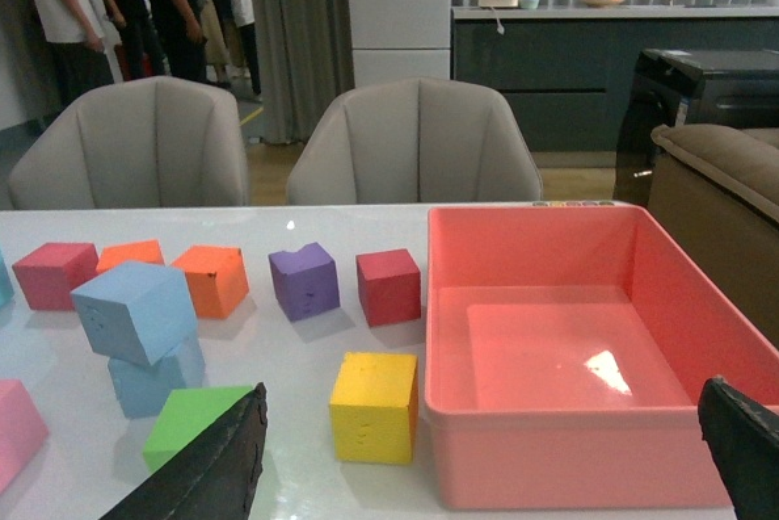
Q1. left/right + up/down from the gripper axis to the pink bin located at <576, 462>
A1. Right by 9.5 cm, then down by 20.6 cm.

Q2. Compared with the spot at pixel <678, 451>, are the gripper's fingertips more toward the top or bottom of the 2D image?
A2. Top.

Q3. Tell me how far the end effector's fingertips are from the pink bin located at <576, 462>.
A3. About 27.7 cm.

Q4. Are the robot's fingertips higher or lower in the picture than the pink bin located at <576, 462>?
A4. Higher.

